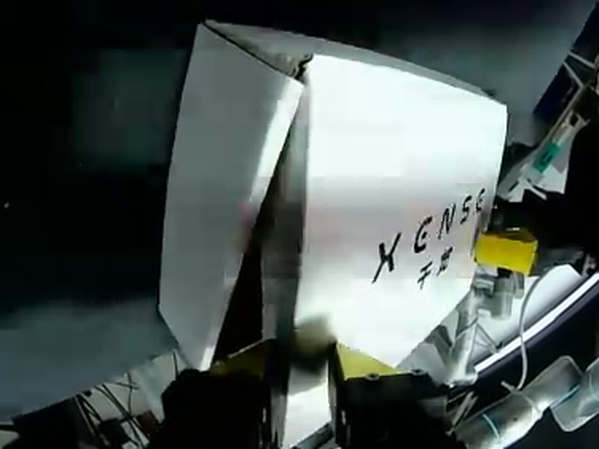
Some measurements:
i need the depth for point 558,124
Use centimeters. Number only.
309.4
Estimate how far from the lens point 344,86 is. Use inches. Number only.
3.3
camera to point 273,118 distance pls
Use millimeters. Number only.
82
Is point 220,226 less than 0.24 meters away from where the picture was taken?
Yes.
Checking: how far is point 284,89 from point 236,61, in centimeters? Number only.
1.7
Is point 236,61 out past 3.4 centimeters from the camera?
Yes.
